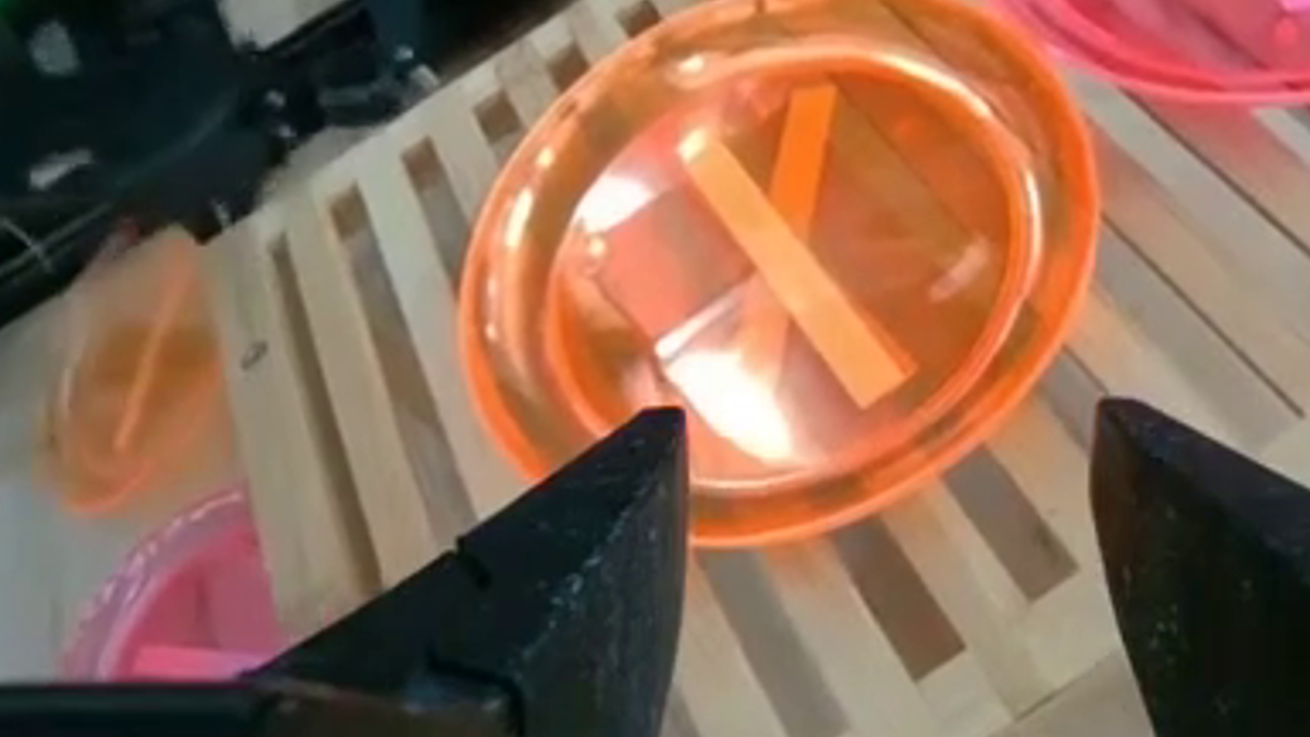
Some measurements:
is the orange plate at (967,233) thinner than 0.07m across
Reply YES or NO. NO
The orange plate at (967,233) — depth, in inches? 10.3in, roughly.
